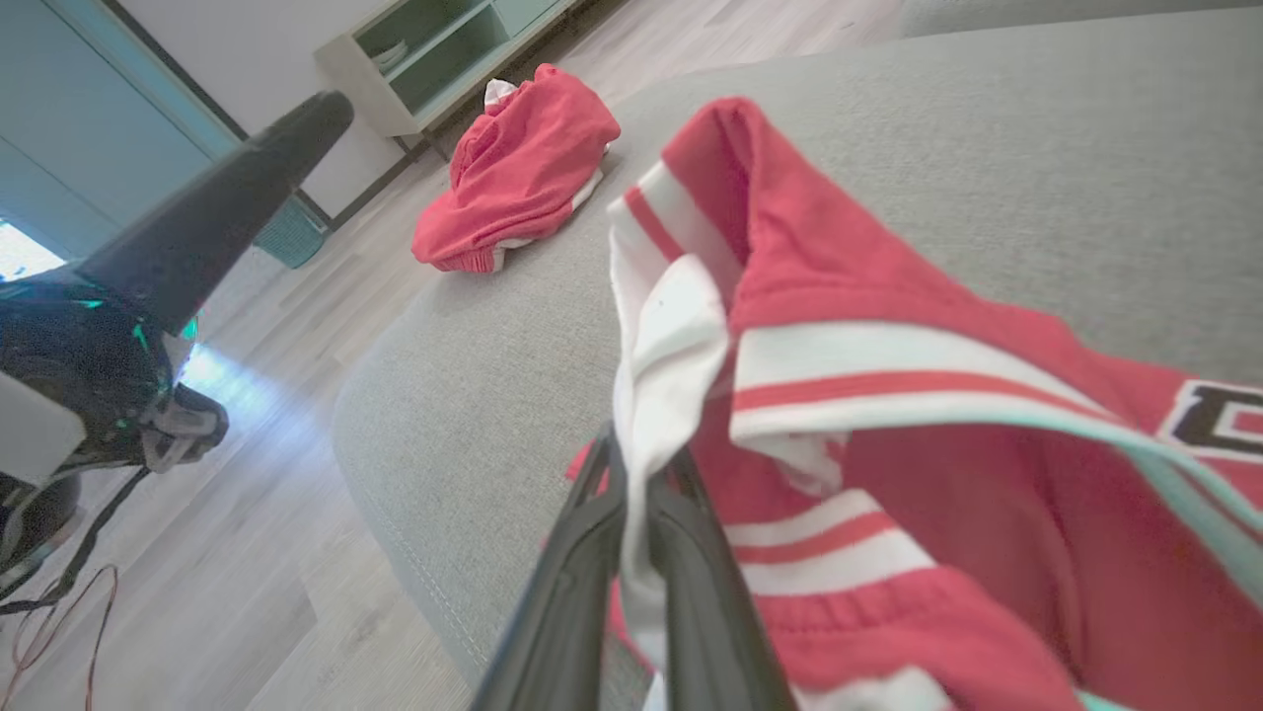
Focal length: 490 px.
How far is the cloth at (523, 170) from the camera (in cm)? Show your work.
Real size ≈ 16.1 cm
Endpoints: (473, 271), (571, 76)
Size in pixels = sqrt((571 - 473)^2 + (271 - 76)^2) = 218 px
Depth = focal length * real size / size in pixels = 490 * 16.1 / 218 = 36.2 cm
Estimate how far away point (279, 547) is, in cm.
93.2
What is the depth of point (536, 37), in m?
2.00
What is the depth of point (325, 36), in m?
1.80
